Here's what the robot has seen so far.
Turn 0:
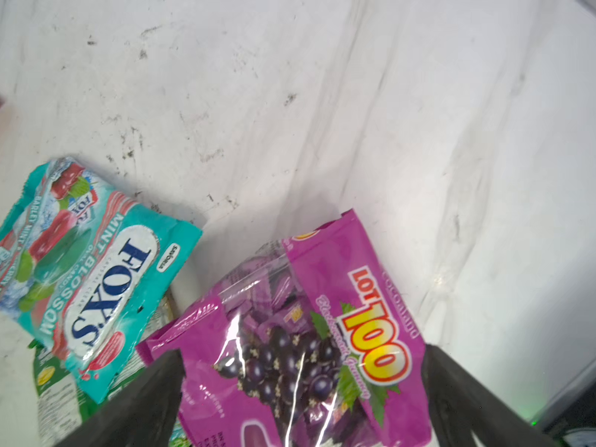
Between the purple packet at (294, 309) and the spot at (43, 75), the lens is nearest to the purple packet at (294, 309).
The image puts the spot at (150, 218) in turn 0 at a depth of 21.1 centimeters.
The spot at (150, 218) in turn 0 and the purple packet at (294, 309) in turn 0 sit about 14.4 centimeters from each other.
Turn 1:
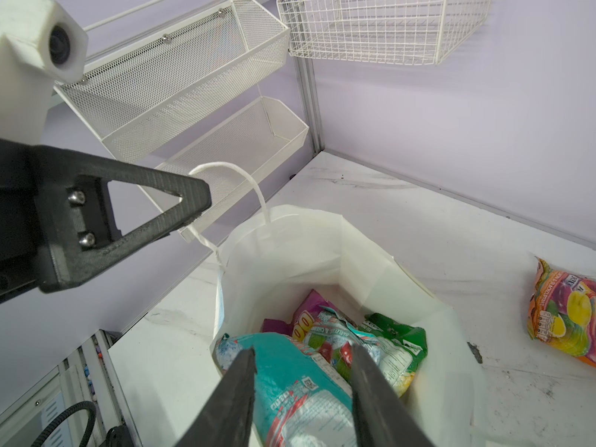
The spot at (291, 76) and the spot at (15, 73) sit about 61.5 centimeters from each other.
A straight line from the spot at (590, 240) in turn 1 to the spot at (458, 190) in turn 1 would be 22.2 centimeters long.
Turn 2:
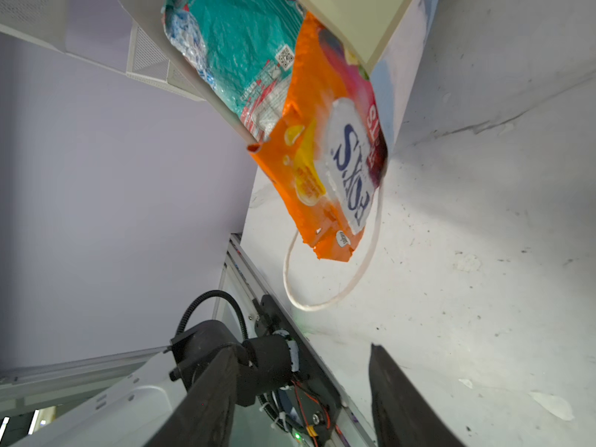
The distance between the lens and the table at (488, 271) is 17.9 centimeters.
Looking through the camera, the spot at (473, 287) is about 18.7 centimeters away.
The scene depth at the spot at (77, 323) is 49.0 centimeters.
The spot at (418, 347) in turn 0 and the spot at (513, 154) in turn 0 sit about 15.6 centimeters from each other.
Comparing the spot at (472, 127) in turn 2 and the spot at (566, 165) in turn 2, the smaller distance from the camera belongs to the spot at (566, 165) in turn 2.
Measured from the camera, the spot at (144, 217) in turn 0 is 21.0 centimeters away.
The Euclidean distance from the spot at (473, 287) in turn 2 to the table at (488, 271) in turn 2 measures 1.5 centimeters.
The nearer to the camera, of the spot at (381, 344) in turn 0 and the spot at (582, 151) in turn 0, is the spot at (381, 344) in turn 0.
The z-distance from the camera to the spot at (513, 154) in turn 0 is 19.0 centimeters.
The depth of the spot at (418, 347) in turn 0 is 15.5 centimeters.
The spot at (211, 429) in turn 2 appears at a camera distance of 7.4 centimeters.
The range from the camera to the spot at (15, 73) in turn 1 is 12.0 centimeters.
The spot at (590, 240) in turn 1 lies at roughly 44.4 centimeters from the camera.
